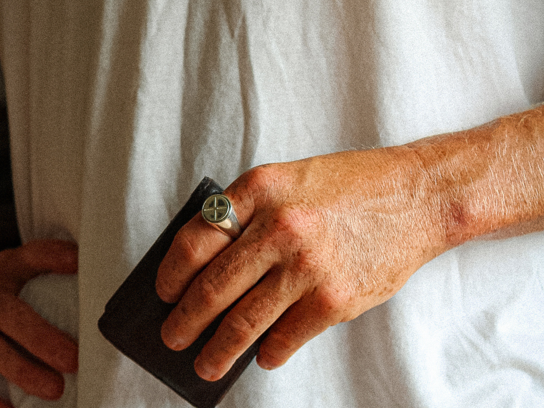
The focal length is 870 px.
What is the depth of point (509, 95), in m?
0.520
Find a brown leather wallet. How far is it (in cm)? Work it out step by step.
Pixel: (150, 313)
Edges: (154, 243), (183, 398)
Size in the image = sqrt((183 - 154)^2 + (398 - 243)^2) = 158 px
Real size: about 8.8 cm
Distance = focal length * real size / size in the image = 870 * 8.8 / 158 = 48.5 cm
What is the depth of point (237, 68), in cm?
49.8
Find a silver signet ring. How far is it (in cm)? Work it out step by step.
Pixel: (221, 215)
Edges: (208, 197), (238, 236)
Size in the image = sqrt((238 - 208)^2 + (236 - 197)^2) = 49 px
Real size: about 2.5 cm
Distance = focal length * real size / size in the image = 870 * 2.5 / 49 = 44.4 cm
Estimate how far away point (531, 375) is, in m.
0.518
